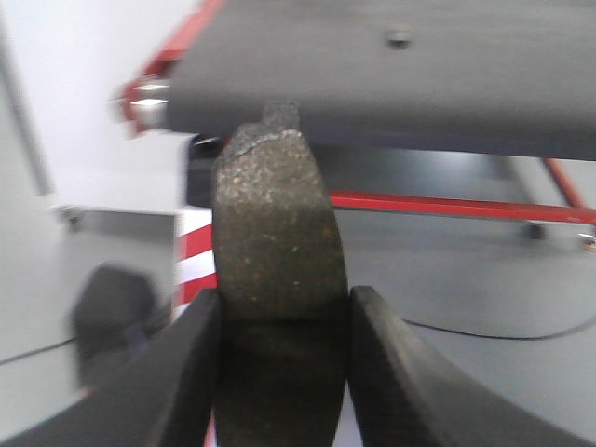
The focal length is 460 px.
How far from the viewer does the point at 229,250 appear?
115mm

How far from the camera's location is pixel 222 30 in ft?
3.175

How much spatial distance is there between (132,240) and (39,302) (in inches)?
13.35

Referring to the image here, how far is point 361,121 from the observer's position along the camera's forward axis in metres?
0.732

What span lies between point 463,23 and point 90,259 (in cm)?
130.1

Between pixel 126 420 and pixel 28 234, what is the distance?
1805 millimetres

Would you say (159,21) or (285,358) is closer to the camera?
(285,358)

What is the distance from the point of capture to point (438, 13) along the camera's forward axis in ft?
3.397

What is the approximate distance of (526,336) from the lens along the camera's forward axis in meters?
1.330

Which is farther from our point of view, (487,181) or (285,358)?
(487,181)

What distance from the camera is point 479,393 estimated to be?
0.251 ft

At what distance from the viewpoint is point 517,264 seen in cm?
155.1

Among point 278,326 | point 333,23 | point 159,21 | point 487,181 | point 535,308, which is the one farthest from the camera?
point 487,181

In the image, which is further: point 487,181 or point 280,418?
point 487,181

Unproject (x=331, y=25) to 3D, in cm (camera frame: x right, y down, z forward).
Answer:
(10.0, -38.3, 98.2)

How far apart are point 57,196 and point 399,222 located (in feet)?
4.023

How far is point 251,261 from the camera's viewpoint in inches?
4.52

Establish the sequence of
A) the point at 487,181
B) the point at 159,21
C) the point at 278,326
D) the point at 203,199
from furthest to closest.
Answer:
the point at 487,181, the point at 159,21, the point at 203,199, the point at 278,326

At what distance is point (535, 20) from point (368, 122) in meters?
0.562

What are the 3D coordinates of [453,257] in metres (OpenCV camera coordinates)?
(0.583, 0.181, 1.581)

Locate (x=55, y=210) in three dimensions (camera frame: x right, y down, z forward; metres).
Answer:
(-0.808, 0.021, 1.637)

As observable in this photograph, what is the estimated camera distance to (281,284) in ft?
0.377
